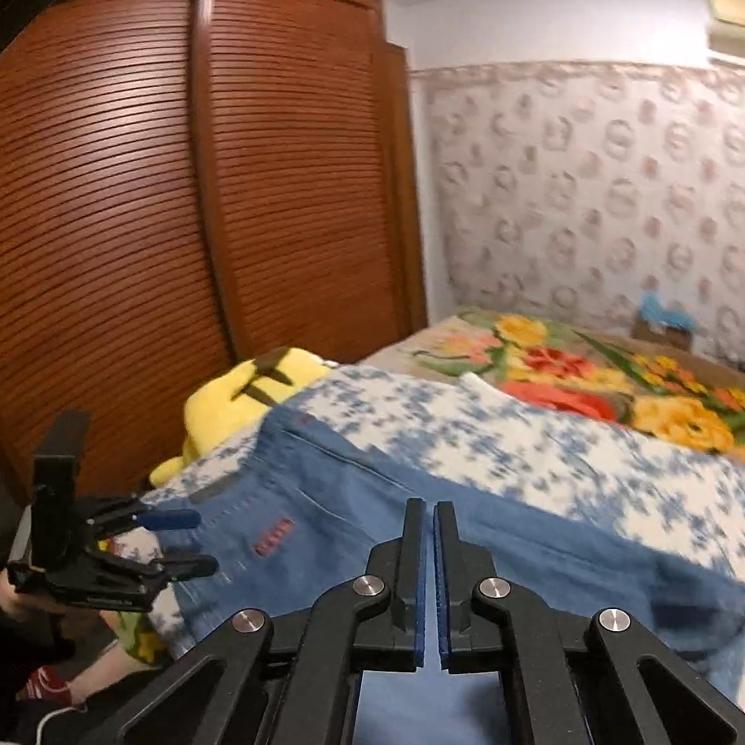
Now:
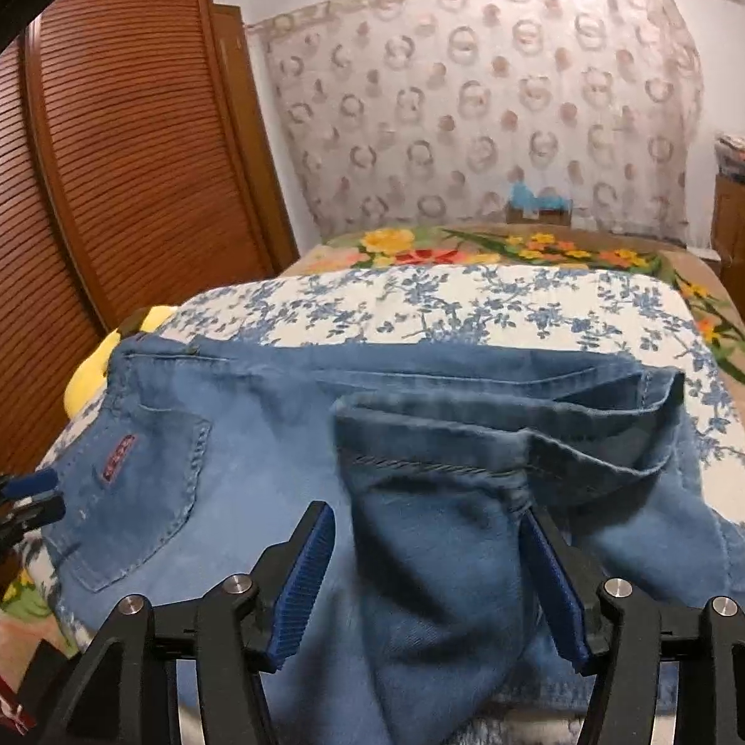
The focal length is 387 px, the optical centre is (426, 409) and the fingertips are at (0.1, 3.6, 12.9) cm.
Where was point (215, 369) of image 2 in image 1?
[392, 494]
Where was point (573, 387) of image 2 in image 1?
[681, 597]
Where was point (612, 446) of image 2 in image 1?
[693, 648]
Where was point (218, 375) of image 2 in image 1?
[395, 502]
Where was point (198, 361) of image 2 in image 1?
[372, 476]
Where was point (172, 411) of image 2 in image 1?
[344, 522]
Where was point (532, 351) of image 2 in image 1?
[659, 552]
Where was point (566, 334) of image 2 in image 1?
[684, 532]
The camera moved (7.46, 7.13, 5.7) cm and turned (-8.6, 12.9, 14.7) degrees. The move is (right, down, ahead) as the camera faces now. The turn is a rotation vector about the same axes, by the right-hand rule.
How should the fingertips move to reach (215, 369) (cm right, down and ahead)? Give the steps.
In image 1: (392, 494)
Lens distortion: too large to triangulate
Depth by eye ≈ 27.2 cm
Right of the camera ≈ -16.7 cm
Down from the camera ≈ -3.2 cm
Offset = (right, down, depth) - fingertips = (-16.7, -3.2, 27.2) - (0.1, 3.6, 12.9) = (-16.8, -6.8, 14.3) cm
Is that point where the fingertips would close? no
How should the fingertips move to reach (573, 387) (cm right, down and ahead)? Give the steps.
In image 1: (681, 597)
Lens distortion: too large to triangulate
Depth by eye ≈ 21.4 cm
Right of the camera ≈ 8.6 cm
Down from the camera ≈ -1.3 cm
Offset = (right, down, depth) - fingertips = (8.6, -1.3, 21.4) - (0.1, 3.6, 12.9) = (8.5, -4.9, 8.5) cm
Is that point where the fingertips would close? no
